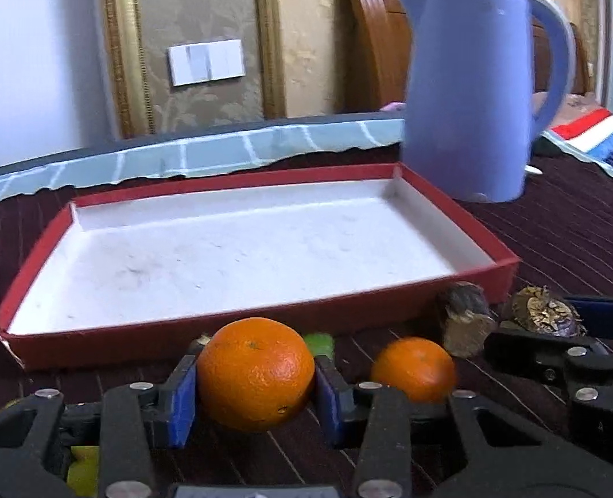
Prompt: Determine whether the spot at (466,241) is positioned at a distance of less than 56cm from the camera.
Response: yes

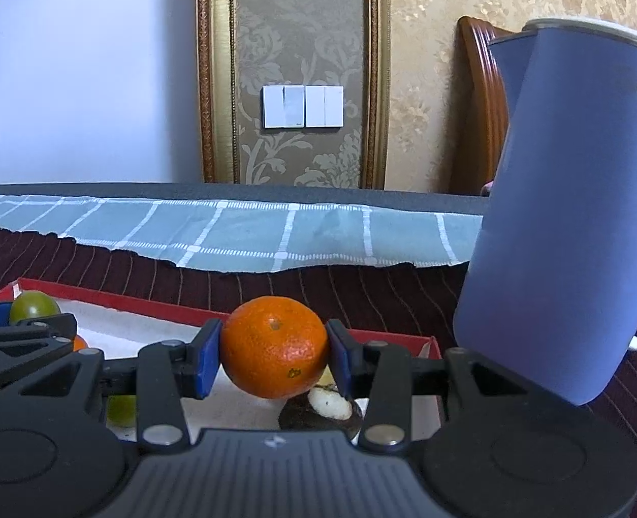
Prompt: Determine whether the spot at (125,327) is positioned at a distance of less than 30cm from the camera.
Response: yes

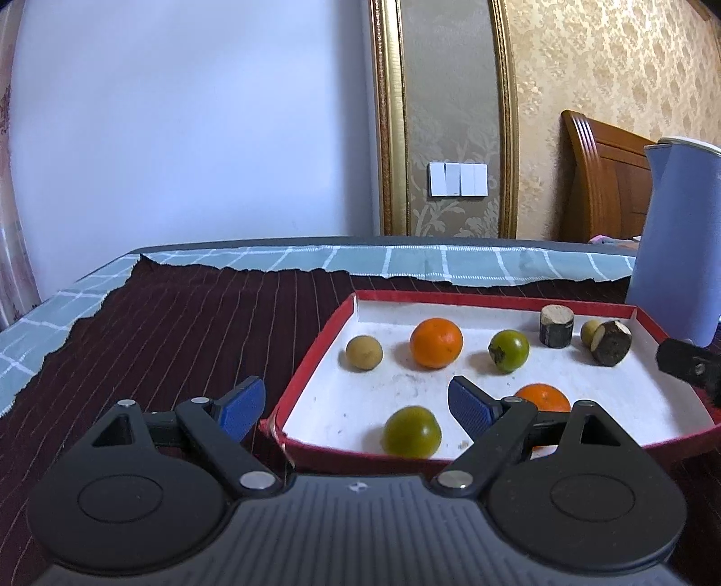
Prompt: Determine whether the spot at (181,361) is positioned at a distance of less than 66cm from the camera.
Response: yes

